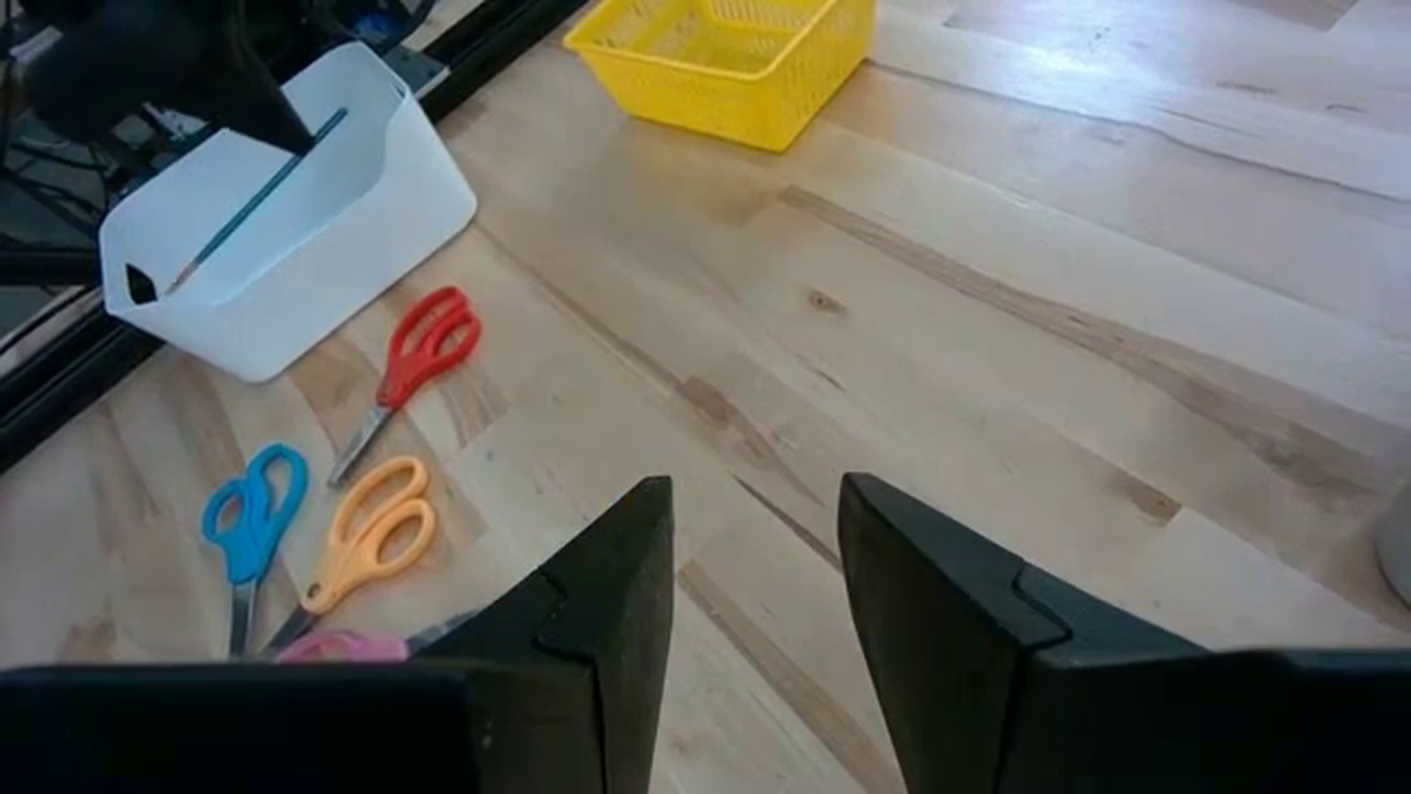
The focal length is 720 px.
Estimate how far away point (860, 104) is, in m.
0.381
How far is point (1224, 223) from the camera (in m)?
0.271
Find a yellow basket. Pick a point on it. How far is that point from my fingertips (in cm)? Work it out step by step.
Where the fingertips would meet: pixel (771, 513), depth ≈ 10.9 cm
Yellow basket: pixel (673, 62), depth ≈ 36.7 cm
Ahead = object depth - fingertip depth = 36.7 - 10.9 = 25.8 cm
Right of the fingertips ≈ -2.5 cm
Down from the fingertips ≈ -18.7 cm
Straight-line distance = √(ahead² + right² + down²) = √(25.8² + (-2.5)² + (-18.7)²) = 32.0 cm
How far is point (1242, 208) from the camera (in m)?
0.272
